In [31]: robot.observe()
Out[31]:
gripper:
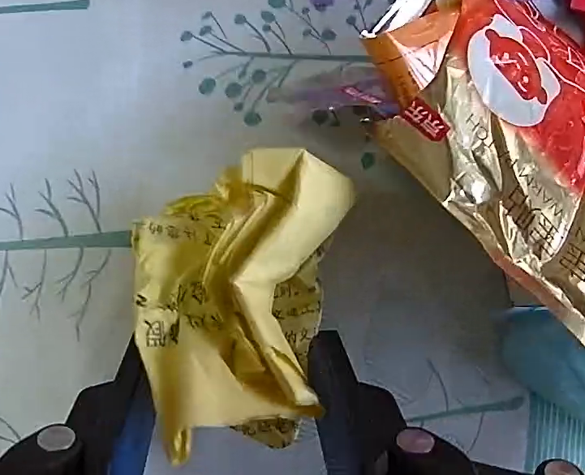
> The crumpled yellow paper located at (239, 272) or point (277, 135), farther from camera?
The farther one is point (277, 135).
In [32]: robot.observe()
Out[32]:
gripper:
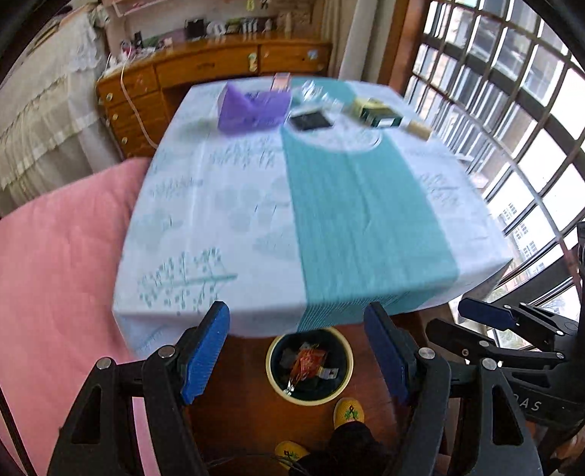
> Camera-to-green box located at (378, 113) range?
Somewhere near 43.3cm.
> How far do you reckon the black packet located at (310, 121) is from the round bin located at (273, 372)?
They're about 62.1cm apart.
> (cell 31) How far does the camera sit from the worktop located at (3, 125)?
The depth is 13.4cm.
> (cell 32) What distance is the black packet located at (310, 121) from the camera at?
43.3cm or so.
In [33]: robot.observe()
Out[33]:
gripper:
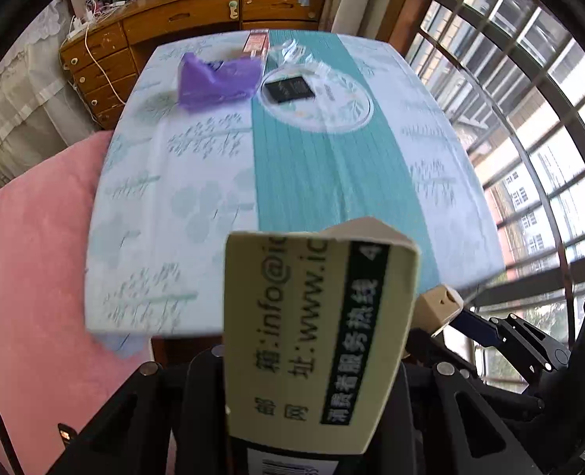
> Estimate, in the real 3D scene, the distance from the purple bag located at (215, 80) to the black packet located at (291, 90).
Roughly 13.2cm in a straight line.
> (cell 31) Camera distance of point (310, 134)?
About 15.8cm.
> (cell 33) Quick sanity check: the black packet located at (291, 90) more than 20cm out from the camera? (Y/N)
Y
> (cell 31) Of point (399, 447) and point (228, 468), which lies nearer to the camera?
It looks like point (399, 447) is nearer.
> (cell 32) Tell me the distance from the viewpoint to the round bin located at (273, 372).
Approximately 55.8cm.
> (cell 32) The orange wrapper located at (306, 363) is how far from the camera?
It's roughly 66.8cm from the lens.
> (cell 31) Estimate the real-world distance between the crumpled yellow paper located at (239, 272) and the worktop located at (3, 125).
Roughly 9.4cm.
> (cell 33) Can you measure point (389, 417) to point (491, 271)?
Approximately 38.7cm.
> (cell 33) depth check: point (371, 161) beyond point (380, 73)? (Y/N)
N
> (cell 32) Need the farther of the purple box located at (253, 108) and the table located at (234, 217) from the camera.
The purple box is further.
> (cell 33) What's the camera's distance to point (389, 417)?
I'd estimate 4.8cm.
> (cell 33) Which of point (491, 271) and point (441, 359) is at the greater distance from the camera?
I'd go with point (491, 271).
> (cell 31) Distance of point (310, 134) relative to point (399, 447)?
10.6cm
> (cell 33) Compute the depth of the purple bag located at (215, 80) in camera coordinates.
Roughly 27.5cm from the viewpoint.
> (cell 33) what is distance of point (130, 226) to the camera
I'd estimate 25.8cm.
